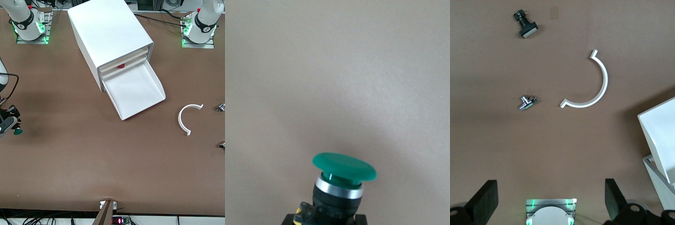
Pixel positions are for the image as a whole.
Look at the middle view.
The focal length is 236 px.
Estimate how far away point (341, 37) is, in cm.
32.8
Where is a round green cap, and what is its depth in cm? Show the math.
Location: (344, 166)
Opposite edges: (313, 162), (373, 179)
Span in the image = sqrt((373 - 313)^2 + (179 - 162)^2) = 62 px
True span: about 3.7 cm
Depth = focal length * true span / span in the image = 236 * 3.7 / 62 = 14.1 cm
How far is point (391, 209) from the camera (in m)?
0.349
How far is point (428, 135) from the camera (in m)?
0.329
